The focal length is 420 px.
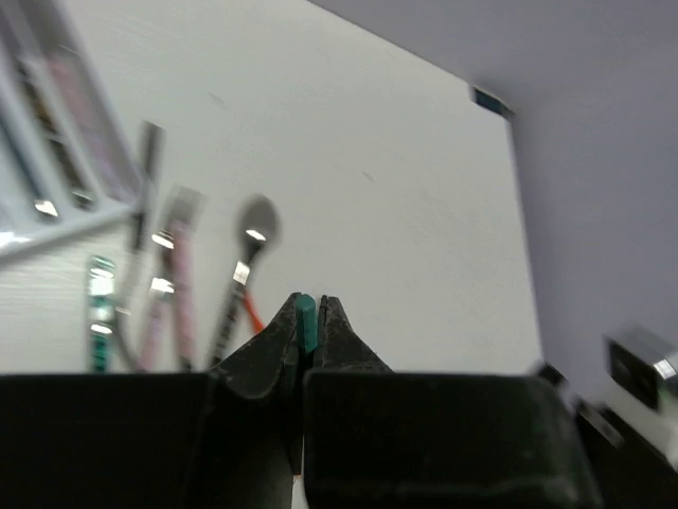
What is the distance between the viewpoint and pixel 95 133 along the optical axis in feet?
1.089

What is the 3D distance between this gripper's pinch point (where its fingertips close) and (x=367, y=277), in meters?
0.356

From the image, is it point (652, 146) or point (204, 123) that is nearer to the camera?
point (204, 123)

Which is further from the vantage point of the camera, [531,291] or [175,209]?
[531,291]

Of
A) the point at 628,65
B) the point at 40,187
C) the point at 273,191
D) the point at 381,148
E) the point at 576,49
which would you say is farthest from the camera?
the point at 628,65

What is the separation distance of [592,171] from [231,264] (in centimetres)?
67.2

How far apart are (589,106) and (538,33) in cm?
21.3

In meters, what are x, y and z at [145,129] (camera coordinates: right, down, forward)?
(-0.165, -0.114, 0.366)

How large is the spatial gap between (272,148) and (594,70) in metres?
0.623

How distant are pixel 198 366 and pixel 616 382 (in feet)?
1.053

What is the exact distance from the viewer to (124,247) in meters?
0.341

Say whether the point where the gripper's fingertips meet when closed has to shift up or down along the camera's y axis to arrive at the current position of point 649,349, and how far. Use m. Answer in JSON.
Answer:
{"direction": "down", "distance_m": 0.040}

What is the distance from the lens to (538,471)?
0.030 m

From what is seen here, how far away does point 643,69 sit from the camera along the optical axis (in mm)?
679

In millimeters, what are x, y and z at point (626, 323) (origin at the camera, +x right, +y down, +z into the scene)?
(492, 109, 684)

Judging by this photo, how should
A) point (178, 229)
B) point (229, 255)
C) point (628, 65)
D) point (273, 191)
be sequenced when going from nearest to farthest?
point (178, 229), point (229, 255), point (273, 191), point (628, 65)

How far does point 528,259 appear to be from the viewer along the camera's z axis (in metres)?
0.754

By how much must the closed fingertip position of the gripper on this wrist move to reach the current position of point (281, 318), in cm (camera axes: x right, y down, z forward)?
(-0.9, 0.0, -3.2)

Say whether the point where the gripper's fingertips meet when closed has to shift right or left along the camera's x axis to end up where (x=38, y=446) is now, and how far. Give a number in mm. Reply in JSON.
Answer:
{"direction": "left", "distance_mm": 17}

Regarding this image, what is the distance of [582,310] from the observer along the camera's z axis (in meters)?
0.736

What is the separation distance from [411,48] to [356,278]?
374 millimetres

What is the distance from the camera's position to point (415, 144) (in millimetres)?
602

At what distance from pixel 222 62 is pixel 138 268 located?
9.16 inches

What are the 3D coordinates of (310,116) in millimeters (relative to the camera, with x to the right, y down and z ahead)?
(-24, -167, 488)

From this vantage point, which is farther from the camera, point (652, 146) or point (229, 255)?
point (652, 146)

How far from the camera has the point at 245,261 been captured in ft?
1.335

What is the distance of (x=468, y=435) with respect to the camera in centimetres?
3.1
